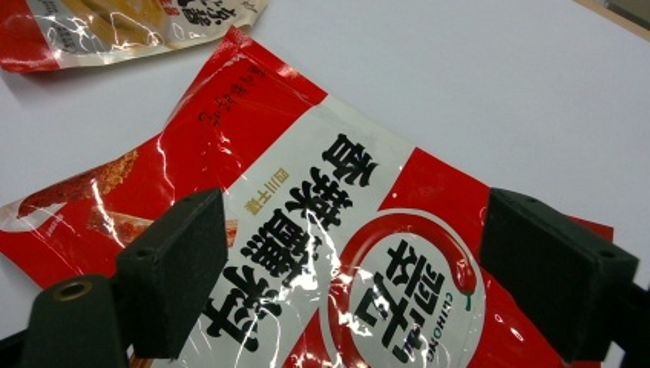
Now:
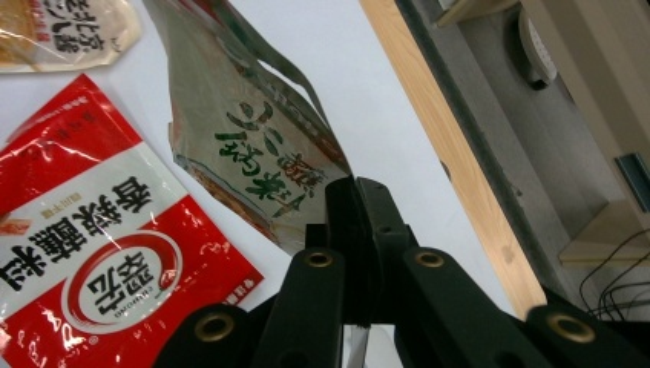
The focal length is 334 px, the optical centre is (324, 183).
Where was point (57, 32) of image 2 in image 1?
[185, 6]
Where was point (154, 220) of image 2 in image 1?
[392, 191]
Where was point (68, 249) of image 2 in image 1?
[299, 260]
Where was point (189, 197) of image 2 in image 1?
[419, 150]
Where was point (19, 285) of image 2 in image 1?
[252, 340]
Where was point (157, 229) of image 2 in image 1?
[402, 204]
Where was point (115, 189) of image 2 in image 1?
[326, 156]
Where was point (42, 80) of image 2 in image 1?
[179, 62]
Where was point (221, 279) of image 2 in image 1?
hidden
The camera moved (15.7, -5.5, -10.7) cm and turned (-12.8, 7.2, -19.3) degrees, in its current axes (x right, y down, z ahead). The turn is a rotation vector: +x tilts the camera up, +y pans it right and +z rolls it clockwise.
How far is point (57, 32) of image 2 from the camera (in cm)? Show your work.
Match in image 1: (185, 6)
Lens distortion: small
Without the rotation = (185, 6) rotated by (12.8, -7.2, 19.3) degrees = (201, -175)
Parallax in y = -175 - 32 = -207 px
Pixels from centre = -175 - 183 = -358 px
Depth = (focal length · move down - pixels from centre · move ahead) / parallax = (334 · (-5.5) - (-358) · (-10.7)) / (-207) = (-1837 - 3830.6) / (-207) = -5667.6 / (-207) = 27.4 cm
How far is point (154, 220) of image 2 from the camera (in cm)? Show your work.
Match in image 1: (392, 191)
Lens distortion: small
Without the rotation = (392, 191) rotated by (12.8, -7.2, 19.3) degrees = (356, 133)
Parallax in x = 356 - 154 = 202 px
Pixels from centre = 356 - 324 = 32 px
Depth = (focal length · move right - pixels from centre · move ahead) / parallax = (334 · 15.7 - 32 · (-10.7)) / 202 = (5243.8 - (-342.4)) / 202 = 5586.2 / 202 = 27.7 cm
